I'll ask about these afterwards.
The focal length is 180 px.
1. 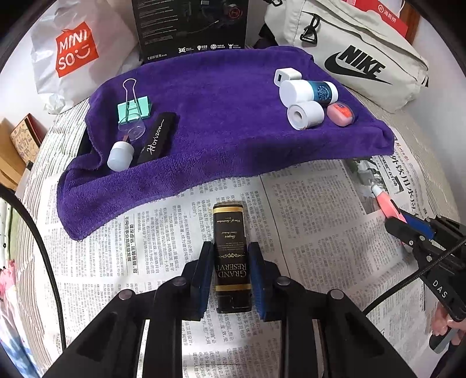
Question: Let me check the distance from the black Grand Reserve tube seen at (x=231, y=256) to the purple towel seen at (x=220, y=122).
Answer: about 5.2 inches

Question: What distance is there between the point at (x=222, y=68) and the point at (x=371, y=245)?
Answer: about 11.8 inches

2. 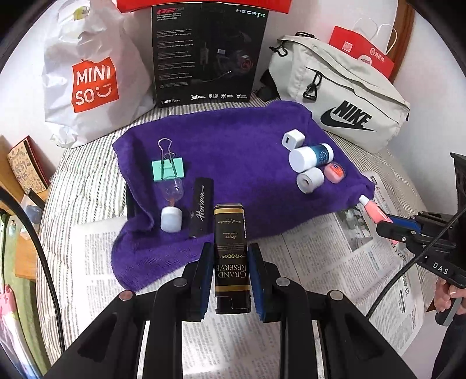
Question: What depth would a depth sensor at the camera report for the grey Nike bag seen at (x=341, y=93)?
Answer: about 10.5 inches

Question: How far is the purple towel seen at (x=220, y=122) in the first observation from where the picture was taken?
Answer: about 6.8 inches

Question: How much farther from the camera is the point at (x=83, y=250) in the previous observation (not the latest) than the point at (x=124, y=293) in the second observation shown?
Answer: 2.2 inches

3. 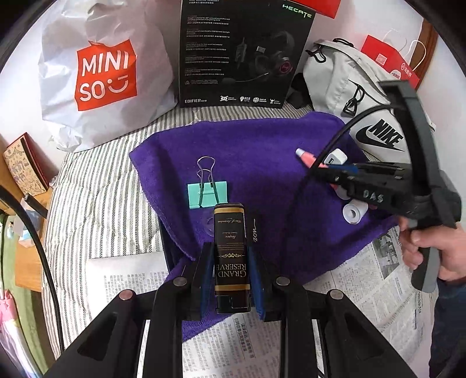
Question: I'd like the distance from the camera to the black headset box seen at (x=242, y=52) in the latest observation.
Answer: about 8.3 inches

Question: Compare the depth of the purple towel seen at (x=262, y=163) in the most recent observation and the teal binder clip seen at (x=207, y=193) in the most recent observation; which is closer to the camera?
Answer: the teal binder clip

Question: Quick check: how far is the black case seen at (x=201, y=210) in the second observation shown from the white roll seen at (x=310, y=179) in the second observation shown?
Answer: about 5.7 inches

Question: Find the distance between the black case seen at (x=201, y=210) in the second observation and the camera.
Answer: about 7.8 inches

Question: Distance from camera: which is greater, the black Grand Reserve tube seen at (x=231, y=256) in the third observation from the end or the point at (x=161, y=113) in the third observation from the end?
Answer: the point at (x=161, y=113) in the third observation from the end

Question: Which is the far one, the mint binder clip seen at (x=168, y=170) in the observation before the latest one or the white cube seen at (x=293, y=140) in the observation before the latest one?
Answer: the white cube

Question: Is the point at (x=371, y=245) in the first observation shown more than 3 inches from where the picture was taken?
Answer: yep

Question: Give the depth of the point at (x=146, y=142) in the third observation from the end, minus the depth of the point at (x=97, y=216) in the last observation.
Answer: -1.1 inches

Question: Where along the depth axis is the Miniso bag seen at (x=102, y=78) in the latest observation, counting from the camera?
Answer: about 5.0 inches

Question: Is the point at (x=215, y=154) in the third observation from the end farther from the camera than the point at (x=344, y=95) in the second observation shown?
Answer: nope

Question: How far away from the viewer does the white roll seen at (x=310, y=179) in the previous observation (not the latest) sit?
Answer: about 8.6 inches

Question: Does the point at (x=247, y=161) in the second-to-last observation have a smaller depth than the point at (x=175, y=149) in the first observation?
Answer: nope

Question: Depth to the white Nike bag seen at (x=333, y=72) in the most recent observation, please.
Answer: about 9.0 inches

